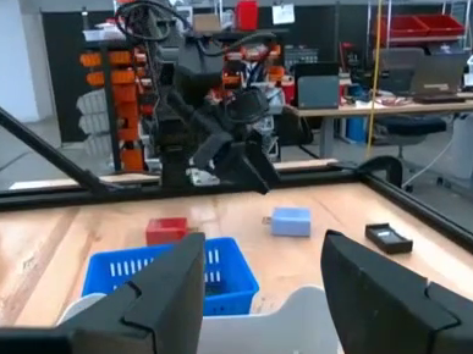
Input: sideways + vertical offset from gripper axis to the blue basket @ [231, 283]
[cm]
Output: The sideways and vertical offset from the gripper's axis to the blue basket @ [231, 283] is 0.3 centimetres left and 18.7 centimetres down.
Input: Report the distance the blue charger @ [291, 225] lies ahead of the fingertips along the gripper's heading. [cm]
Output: About 39.4 centimetres.
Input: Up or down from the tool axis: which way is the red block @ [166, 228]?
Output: For pointing at the red block @ [166, 228], the required vertical shift in the gripper frame is down.
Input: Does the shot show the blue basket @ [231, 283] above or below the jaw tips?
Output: The blue basket @ [231, 283] appears below the jaw tips in the shot.
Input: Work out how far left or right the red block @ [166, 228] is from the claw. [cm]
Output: 8.9 centimetres left to line up with the red block @ [166, 228].
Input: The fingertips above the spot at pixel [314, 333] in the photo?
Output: Yes.
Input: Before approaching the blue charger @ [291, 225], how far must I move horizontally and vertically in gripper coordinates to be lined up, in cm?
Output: In gripper coordinates, pointing the fingers straight at the blue charger @ [291, 225] calls for a shift of 8.2 centimetres right and 19.4 centimetres down.
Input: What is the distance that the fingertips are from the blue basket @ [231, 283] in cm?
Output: Around 31.0 centimetres to the blue basket @ [231, 283].
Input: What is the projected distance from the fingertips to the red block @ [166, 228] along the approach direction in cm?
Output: 37.8 centimetres ahead.
